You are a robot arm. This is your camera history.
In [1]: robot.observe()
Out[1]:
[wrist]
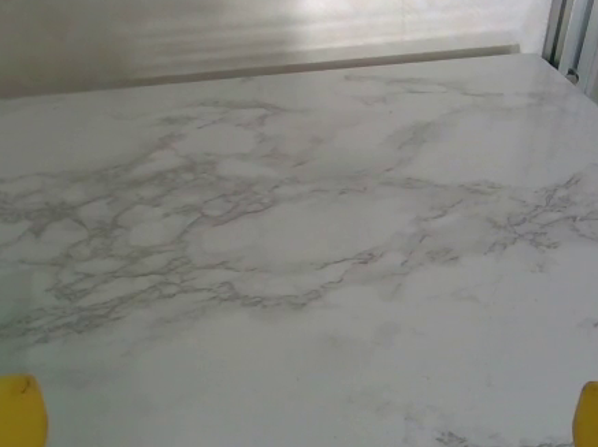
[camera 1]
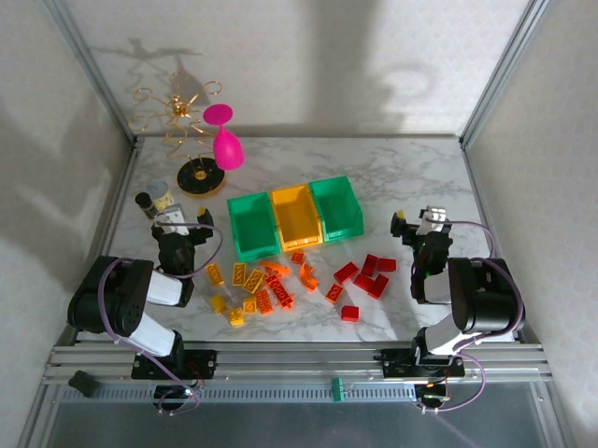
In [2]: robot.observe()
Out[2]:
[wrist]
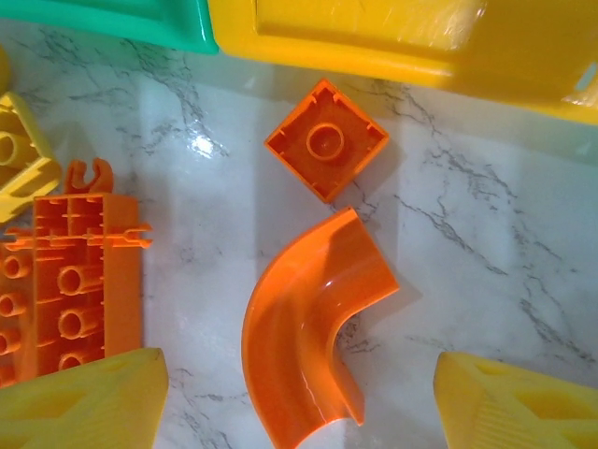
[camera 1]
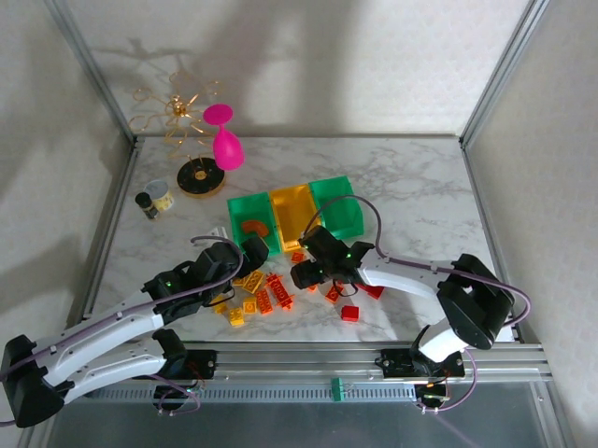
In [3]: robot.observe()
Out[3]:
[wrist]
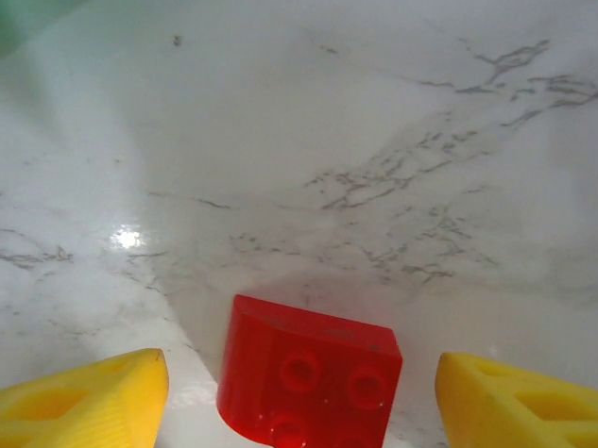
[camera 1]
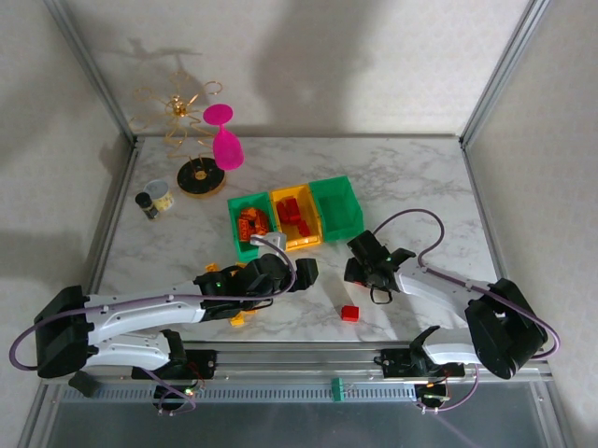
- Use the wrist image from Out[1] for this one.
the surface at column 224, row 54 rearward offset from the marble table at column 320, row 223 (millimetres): 173
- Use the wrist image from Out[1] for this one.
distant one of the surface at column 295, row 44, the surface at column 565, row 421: surface at column 295, row 44
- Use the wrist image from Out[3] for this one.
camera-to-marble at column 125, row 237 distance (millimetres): 114
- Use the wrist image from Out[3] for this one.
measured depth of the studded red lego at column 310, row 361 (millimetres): 91
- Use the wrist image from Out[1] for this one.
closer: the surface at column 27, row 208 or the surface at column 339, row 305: surface at column 339, row 305
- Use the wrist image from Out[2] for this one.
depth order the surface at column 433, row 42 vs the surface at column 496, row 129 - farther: surface at column 496, row 129
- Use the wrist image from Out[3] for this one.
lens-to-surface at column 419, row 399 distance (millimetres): 108
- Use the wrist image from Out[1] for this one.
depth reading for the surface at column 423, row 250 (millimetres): 273
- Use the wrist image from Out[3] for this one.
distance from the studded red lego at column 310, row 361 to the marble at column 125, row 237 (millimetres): 67
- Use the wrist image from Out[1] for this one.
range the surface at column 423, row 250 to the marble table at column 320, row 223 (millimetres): 57
